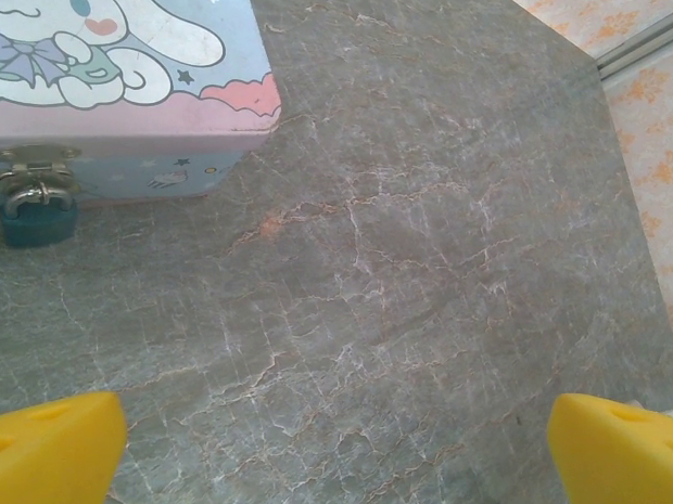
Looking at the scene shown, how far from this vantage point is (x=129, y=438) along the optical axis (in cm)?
17.6

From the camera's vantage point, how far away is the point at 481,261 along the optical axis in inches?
13.74

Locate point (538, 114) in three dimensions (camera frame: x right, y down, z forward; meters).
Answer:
(0.230, -0.157, 0.487)

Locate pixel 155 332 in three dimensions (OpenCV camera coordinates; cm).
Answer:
(-8.3, 3.7, 19.3)

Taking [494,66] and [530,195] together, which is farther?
[494,66]

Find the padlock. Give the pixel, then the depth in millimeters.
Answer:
[34, 218], 154 millimeters

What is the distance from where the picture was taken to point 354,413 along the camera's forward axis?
0.242 metres

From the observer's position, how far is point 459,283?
1.070ft

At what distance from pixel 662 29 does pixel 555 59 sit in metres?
0.220

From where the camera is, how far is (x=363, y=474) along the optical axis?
234 mm

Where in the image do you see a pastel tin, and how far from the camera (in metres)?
(151, 114), 0.140 metres

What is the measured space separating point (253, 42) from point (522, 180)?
1.091ft

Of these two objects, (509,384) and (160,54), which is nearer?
(160,54)

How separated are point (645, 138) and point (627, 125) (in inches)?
1.44

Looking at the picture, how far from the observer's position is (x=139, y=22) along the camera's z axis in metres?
0.146

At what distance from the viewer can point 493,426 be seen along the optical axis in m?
0.305

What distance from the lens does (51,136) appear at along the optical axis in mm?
122

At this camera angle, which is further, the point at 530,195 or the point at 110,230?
the point at 530,195

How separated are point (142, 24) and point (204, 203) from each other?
94 mm
